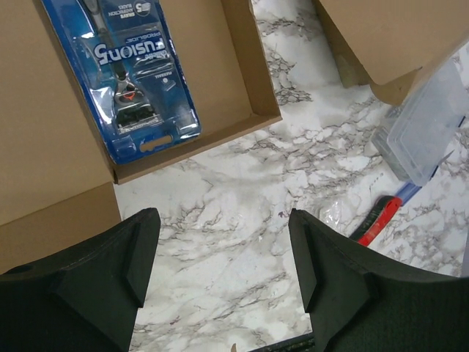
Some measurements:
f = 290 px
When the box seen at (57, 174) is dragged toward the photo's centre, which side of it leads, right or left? right
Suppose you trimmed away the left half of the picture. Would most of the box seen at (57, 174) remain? no
